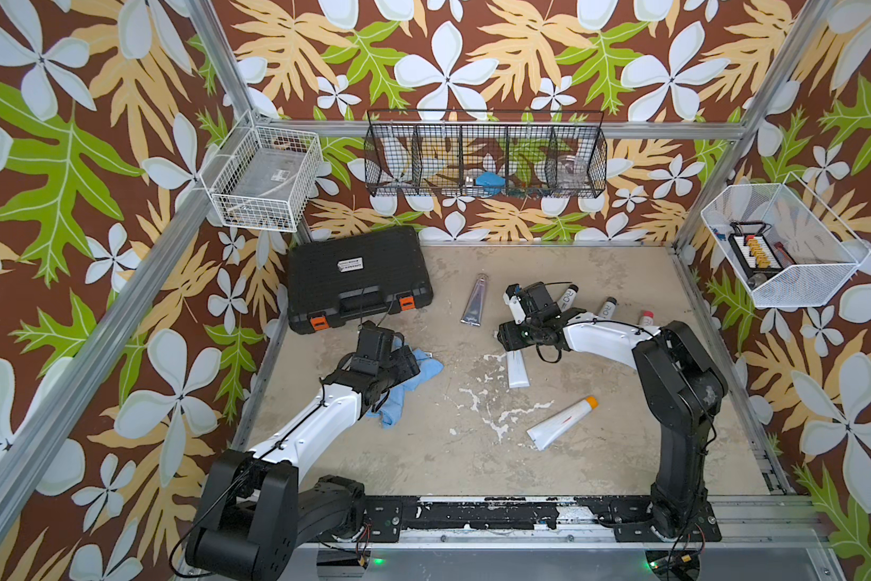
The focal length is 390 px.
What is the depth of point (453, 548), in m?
0.733
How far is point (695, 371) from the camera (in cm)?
54.6
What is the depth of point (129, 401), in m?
0.610
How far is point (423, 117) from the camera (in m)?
0.946
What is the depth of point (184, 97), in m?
0.739
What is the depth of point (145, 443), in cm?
64.5
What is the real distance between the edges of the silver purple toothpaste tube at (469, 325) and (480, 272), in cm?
15.8
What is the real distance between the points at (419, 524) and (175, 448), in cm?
46.8
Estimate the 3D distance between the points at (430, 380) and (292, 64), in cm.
77.6
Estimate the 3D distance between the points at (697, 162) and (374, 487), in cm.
112.4
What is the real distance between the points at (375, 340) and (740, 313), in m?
0.903
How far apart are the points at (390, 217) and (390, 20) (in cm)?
53.7
